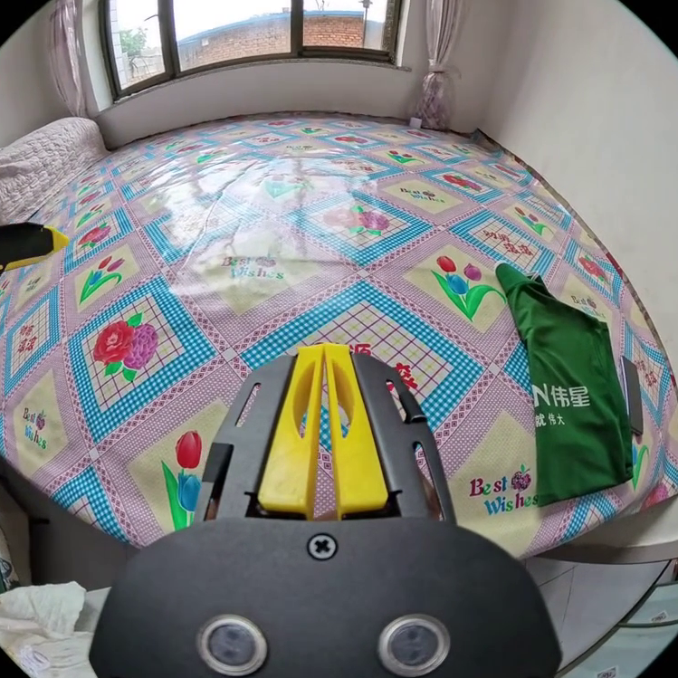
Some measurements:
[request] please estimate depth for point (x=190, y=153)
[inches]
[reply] Its depth is about 39.0 in.
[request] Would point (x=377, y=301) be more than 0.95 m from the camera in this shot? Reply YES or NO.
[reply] NO.
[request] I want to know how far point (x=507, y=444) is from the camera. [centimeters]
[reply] Estimated at 33.0 cm.
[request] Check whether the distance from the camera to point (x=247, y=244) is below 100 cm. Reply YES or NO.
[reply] YES.
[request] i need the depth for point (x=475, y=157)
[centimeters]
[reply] It's roughly 115.2 cm from the lens.
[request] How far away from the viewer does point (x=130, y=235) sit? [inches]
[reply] Point (x=130, y=235) sits about 22.7 in away.
